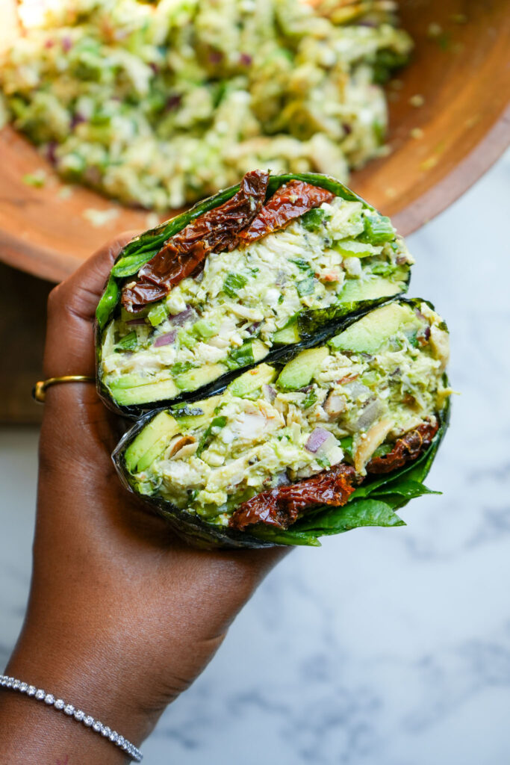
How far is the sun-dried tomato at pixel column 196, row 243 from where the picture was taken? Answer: I'd say 32.5 cm.
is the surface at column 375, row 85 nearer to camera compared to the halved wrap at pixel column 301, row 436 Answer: No
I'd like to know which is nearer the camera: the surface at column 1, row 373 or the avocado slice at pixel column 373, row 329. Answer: The avocado slice at pixel column 373, row 329, I think.
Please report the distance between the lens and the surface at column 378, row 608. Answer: Somewhere near 48.7 cm.
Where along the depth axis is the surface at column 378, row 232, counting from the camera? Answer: Roughly 33.6 cm from the viewpoint.
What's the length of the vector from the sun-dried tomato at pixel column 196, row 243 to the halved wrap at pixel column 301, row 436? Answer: The distance is about 6.9 cm.
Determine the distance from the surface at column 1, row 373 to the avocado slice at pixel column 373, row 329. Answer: Just about 20.8 cm.
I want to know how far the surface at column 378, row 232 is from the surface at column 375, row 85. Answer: Close to 18.1 cm.
